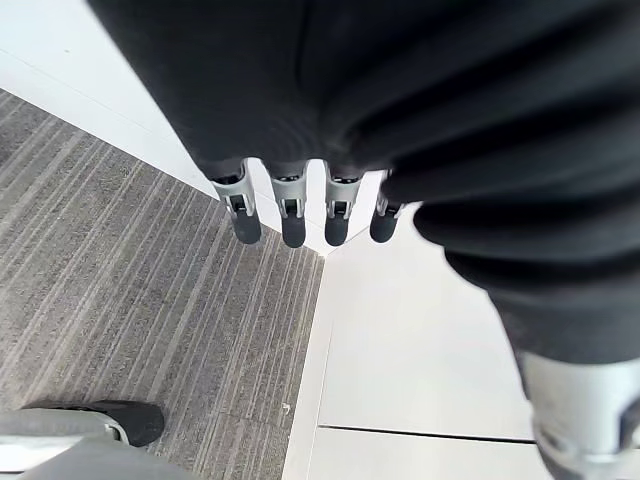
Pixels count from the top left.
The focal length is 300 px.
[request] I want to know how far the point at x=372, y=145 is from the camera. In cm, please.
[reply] 7.0 centimetres
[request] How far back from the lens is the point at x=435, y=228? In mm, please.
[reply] 80 millimetres
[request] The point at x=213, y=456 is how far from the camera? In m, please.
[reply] 0.509 metres
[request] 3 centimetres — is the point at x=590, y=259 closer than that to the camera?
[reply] no
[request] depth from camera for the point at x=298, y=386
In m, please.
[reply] 0.639 metres
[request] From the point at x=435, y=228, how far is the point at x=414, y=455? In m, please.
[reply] 0.379 metres
